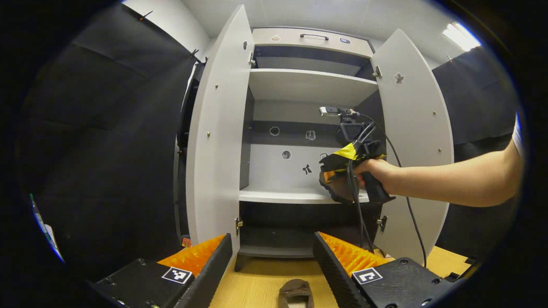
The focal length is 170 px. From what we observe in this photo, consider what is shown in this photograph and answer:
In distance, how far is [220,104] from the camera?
0.304 m

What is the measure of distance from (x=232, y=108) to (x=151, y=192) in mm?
750

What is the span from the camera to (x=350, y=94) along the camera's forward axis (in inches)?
24.32

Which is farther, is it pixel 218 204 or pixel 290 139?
pixel 290 139

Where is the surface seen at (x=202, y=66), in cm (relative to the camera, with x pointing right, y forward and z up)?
(-60.1, 114.3, 84.3)

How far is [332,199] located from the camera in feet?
1.525

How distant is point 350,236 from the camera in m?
0.544

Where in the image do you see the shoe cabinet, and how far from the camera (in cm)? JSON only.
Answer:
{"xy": [306, 92], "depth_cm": 65.7}

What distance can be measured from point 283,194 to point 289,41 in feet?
2.242

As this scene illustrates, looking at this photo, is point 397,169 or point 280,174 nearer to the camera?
point 397,169

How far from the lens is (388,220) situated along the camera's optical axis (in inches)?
15.53

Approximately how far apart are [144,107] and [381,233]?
1.228 meters

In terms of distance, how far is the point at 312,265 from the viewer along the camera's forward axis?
0.518m

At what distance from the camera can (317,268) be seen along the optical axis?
0.491 metres

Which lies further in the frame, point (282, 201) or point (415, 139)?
point (282, 201)

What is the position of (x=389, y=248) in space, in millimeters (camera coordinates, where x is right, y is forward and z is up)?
(355, 343, -327)

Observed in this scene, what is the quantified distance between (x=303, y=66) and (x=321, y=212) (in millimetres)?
779

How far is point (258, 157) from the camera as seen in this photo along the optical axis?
0.758 metres
